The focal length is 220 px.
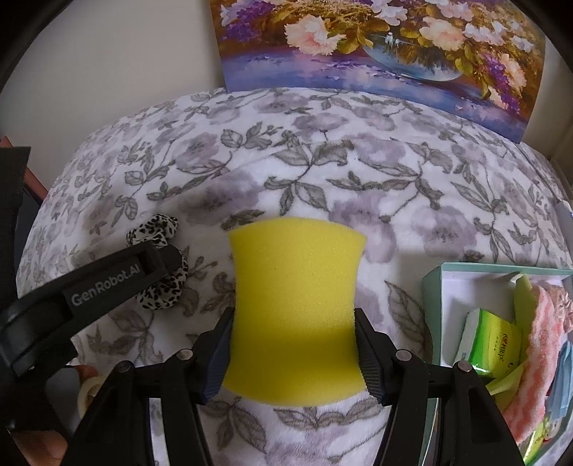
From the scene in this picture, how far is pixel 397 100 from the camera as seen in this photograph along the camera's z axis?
0.904 ft

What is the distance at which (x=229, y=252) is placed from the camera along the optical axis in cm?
17.4

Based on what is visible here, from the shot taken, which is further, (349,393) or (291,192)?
(291,192)

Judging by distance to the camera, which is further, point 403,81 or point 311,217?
point 403,81

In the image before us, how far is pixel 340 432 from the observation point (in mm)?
100

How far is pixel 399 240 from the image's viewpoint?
164 mm

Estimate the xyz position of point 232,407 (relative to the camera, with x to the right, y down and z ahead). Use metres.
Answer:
(-0.039, 0.119, 0.116)

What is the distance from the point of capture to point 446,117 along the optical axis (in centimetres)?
25.5

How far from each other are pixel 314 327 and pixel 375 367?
0.03m

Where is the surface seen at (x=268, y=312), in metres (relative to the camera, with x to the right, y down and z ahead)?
(-0.008, 0.036, 0.096)

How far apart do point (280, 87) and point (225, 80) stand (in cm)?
9.6

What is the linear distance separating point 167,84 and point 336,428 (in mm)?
589

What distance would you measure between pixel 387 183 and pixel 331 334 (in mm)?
157

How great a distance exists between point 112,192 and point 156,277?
0.26m

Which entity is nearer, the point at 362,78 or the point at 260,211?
the point at 260,211

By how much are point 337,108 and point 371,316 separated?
10.24 inches

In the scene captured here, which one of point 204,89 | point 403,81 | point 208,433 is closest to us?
point 208,433

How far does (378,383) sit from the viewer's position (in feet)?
0.20

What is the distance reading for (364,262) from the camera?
15.9 cm

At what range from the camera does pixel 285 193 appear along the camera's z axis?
196 mm

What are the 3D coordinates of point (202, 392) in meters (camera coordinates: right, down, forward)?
(-0.029, 0.053, 0.057)

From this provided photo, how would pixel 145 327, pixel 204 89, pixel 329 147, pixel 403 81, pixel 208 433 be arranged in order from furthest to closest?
pixel 204 89, pixel 403 81, pixel 329 147, pixel 145 327, pixel 208 433

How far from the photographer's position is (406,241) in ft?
0.54
